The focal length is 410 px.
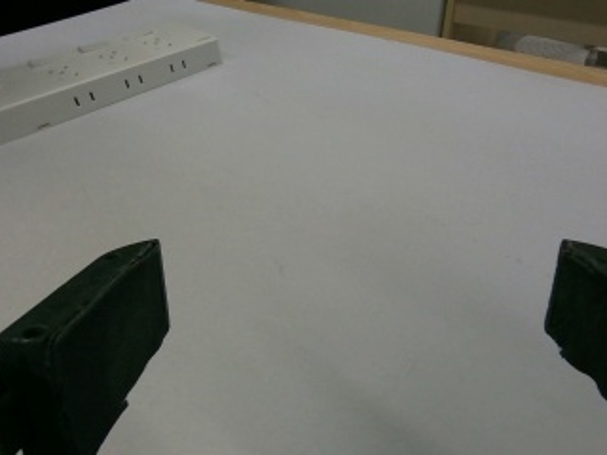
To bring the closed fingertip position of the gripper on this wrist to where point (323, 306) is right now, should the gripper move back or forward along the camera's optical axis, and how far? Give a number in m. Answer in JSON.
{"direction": "forward", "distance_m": 0.077}

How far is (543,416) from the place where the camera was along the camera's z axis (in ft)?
0.477

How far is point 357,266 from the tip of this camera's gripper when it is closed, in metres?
0.094

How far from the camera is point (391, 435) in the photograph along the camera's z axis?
5.72 inches

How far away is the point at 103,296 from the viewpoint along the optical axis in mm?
72

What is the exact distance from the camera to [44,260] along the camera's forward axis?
0.222 metres

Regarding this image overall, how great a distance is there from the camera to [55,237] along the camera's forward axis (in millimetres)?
235

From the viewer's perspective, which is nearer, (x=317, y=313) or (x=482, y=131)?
(x=317, y=313)

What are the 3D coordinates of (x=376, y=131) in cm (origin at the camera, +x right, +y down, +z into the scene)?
(5.4, -7.0, 29.9)

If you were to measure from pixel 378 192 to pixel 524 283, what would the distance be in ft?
0.309

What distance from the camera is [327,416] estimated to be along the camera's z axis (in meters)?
0.152

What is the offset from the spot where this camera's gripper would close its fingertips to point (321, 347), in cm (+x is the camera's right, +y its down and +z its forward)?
(-0.5, 4.4, 6.1)

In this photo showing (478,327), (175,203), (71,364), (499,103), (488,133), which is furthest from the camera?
(499,103)

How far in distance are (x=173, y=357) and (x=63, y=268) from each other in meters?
0.088

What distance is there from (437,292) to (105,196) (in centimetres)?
20.5

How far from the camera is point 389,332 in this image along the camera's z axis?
0.176 metres

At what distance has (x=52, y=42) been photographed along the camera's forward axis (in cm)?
49.1

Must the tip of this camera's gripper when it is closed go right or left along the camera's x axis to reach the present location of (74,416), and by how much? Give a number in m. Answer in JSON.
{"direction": "left", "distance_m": 0.048}

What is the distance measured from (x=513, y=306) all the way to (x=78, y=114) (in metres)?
0.346

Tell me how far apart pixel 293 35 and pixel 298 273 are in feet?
1.158

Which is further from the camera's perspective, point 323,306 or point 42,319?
point 323,306

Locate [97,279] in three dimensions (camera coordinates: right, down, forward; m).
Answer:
(-0.038, 0.010, 0.076)

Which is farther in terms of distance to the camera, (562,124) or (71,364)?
(562,124)

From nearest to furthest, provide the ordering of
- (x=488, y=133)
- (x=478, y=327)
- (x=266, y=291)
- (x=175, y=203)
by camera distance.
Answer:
(x=478, y=327), (x=266, y=291), (x=175, y=203), (x=488, y=133)

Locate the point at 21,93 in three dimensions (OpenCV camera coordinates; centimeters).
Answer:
(-21.8, -10.4, 32.5)

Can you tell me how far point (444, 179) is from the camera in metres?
0.252

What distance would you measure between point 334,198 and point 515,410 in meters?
0.141
